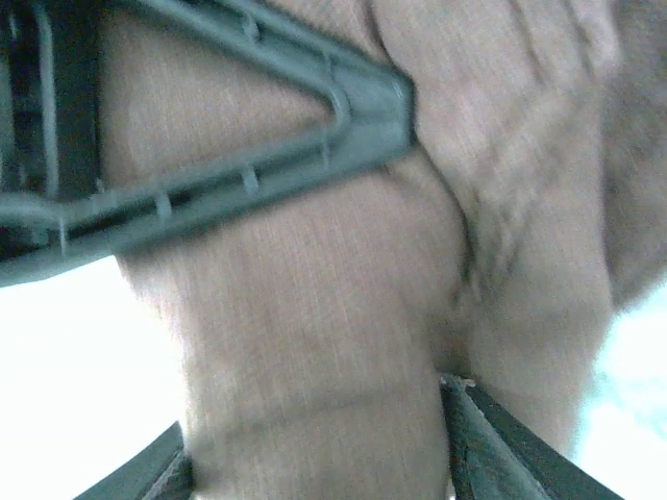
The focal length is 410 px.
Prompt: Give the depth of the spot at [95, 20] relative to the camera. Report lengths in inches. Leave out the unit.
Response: 3.1

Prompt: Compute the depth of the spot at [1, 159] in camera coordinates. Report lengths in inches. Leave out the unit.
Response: 2.7

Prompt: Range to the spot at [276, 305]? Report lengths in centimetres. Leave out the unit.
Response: 7.8

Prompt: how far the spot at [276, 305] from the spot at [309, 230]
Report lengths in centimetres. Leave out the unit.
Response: 1.6

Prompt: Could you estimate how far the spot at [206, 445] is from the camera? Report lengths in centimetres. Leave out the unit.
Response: 6.8

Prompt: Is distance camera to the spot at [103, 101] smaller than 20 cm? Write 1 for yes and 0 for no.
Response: 1

